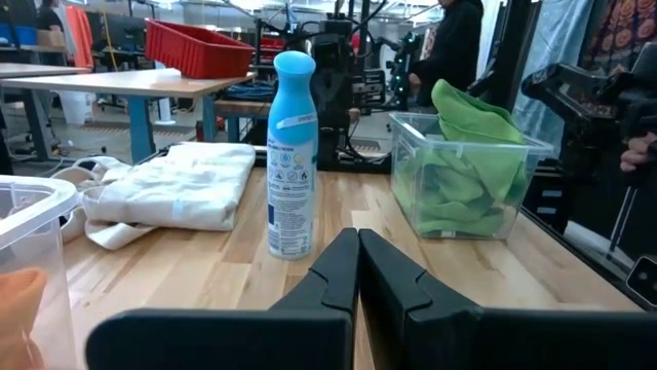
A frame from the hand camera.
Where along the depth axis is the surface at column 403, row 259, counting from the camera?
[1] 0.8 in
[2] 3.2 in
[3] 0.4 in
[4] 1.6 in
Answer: 2
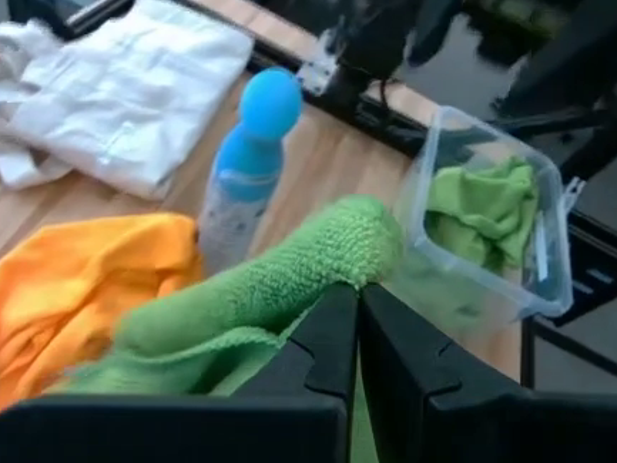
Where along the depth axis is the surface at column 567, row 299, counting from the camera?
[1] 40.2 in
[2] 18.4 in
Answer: 2
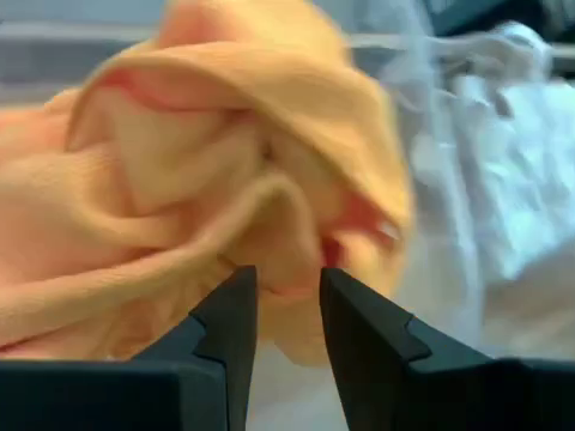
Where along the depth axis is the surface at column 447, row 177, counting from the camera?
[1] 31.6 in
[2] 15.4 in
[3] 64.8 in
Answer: 2
